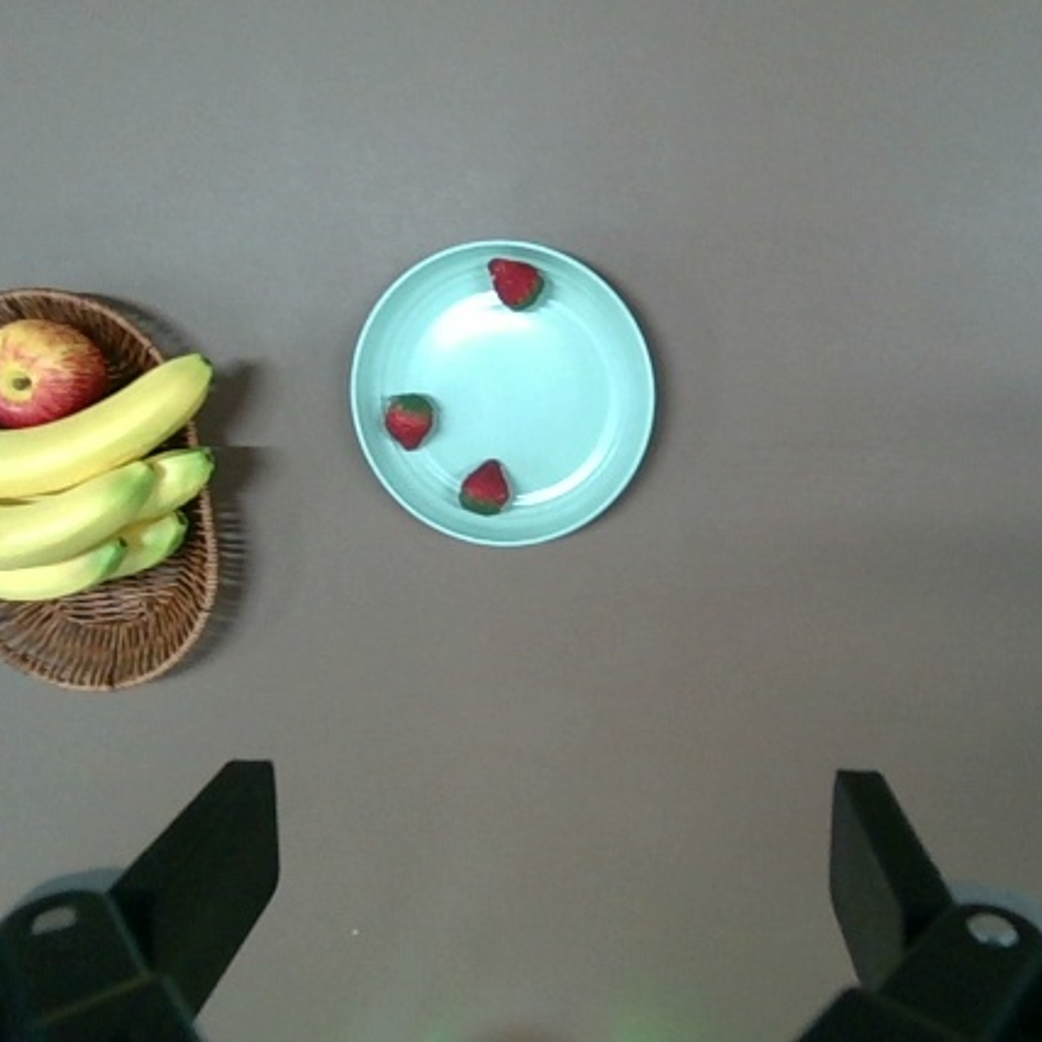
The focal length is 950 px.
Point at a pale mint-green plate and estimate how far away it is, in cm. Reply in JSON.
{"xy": [545, 389], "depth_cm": 63.1}
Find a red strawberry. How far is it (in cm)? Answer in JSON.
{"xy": [518, 284], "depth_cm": 59.7}
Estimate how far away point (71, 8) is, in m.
0.613
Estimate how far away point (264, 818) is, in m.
0.147
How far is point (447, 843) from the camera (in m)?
0.698
